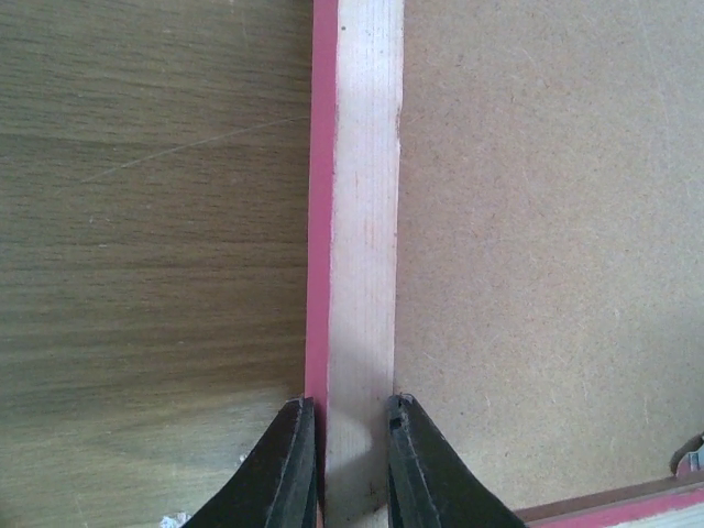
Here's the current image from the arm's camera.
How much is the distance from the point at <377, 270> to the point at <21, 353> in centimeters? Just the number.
9.0
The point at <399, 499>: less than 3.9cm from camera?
No.
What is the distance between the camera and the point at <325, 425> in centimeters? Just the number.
8.7
